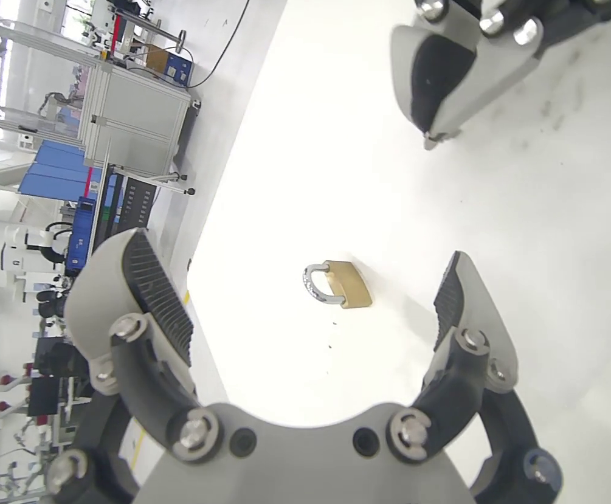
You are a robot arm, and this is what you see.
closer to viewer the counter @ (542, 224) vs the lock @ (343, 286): The counter
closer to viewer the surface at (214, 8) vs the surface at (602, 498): The surface at (602, 498)
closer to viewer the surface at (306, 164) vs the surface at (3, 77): The surface at (306, 164)
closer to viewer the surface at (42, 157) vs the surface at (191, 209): The surface at (191, 209)
